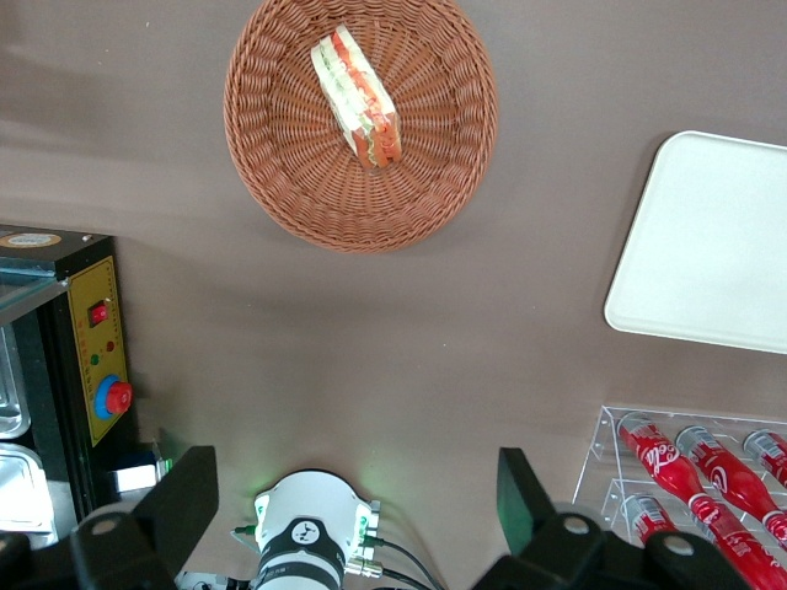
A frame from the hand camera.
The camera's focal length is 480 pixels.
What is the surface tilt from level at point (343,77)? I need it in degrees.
~50°

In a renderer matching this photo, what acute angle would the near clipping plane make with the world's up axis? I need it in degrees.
~69°

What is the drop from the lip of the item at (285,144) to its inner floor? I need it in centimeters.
~4 centimetres

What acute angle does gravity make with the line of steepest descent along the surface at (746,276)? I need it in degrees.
~90°

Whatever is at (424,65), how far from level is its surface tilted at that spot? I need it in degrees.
~0°

